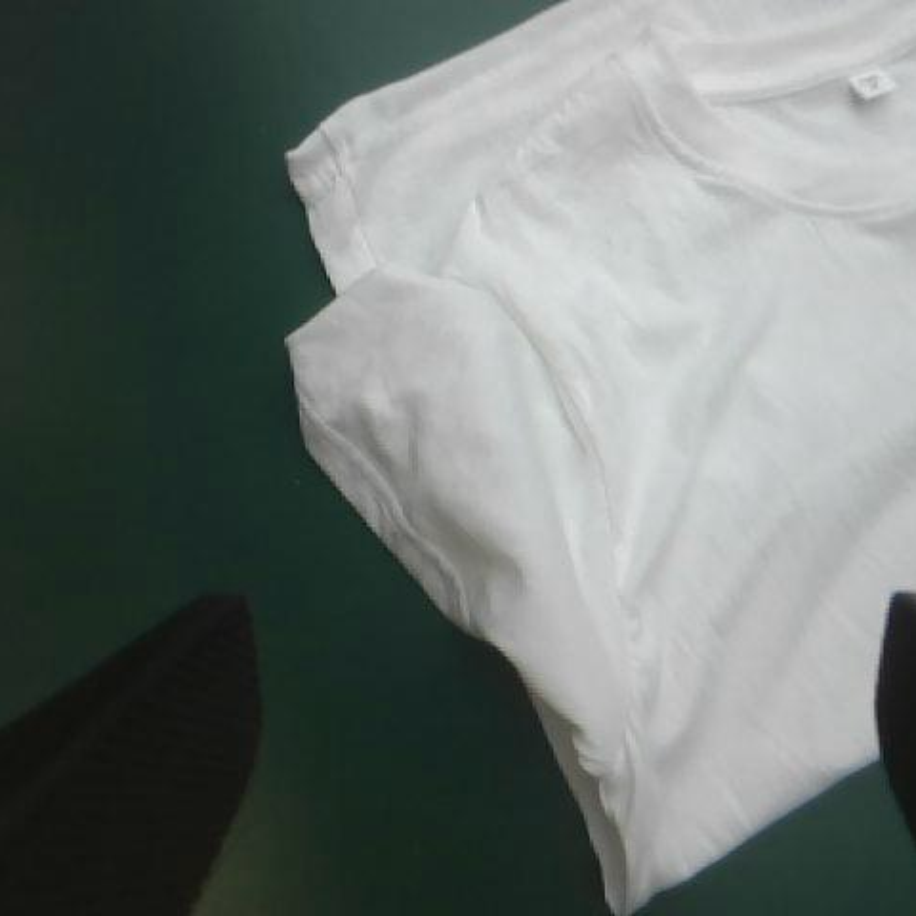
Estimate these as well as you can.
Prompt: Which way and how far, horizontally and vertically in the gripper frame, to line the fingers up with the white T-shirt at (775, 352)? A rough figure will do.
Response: Right by 8cm; down by 3cm

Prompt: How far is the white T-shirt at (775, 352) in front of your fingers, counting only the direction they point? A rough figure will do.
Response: Roughly 24cm

